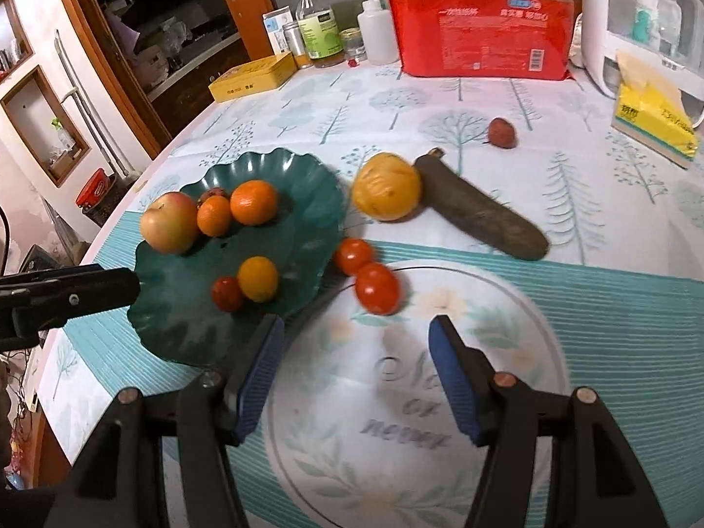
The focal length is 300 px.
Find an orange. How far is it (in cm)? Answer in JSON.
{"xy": [256, 200], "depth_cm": 25.1}
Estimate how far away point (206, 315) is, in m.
0.227
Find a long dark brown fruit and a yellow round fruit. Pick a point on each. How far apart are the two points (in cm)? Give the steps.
Long dark brown fruit: at (448, 194), depth ≈ 21.8 cm
Yellow round fruit: at (385, 189), depth ≈ 21.7 cm
Gap across the image ≈ 4.8 cm
Depth gap = 21.8 - 21.7 = 0.1 cm
Straight-line distance = √(gap across the image² + depth gap²) = √(4.8² + 0.1²) = 4.8 cm
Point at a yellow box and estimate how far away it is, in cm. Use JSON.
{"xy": [263, 74], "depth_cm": 50.3}
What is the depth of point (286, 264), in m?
0.241
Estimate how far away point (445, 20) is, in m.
0.316
